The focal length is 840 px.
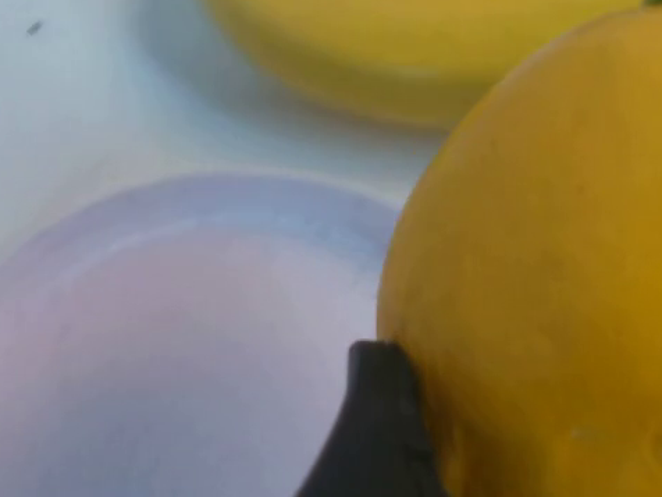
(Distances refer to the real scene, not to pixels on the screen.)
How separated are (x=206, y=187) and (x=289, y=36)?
1.90 inches

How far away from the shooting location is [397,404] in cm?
9.3

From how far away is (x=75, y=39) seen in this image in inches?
9.53

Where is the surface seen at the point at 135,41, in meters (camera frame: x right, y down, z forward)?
(-0.056, -0.060, 0.241)

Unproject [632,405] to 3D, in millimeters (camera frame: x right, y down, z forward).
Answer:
(30, 16, 86)

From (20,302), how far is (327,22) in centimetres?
11.1

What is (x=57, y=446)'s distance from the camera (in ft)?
0.773

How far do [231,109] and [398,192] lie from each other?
0.174ft

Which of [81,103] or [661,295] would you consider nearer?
[661,295]

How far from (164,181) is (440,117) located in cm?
7.6

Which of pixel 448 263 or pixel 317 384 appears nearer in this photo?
pixel 448 263

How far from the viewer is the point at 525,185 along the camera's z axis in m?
0.096

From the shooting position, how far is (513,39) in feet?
0.665

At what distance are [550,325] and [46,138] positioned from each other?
0.188 m

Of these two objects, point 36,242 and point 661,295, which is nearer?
point 661,295

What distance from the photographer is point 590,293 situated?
89 millimetres

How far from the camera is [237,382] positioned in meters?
0.233

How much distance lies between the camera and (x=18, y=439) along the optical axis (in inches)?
9.30

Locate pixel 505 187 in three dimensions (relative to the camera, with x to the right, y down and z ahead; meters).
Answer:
(0.020, -0.007, 0.098)

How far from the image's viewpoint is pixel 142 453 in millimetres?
234

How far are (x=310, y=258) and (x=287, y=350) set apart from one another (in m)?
0.026
